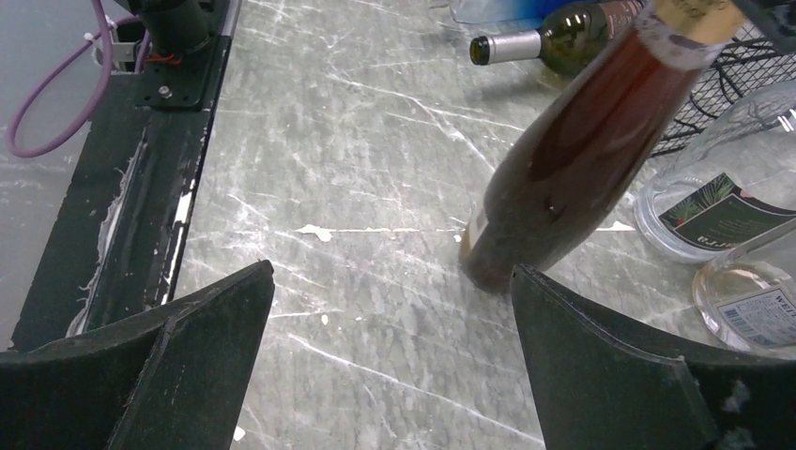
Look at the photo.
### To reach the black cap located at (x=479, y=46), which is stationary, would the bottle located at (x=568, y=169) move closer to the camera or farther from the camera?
farther

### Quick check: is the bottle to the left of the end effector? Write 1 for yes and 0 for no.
0

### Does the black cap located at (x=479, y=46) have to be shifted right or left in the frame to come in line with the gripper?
left

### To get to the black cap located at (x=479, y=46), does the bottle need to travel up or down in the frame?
up

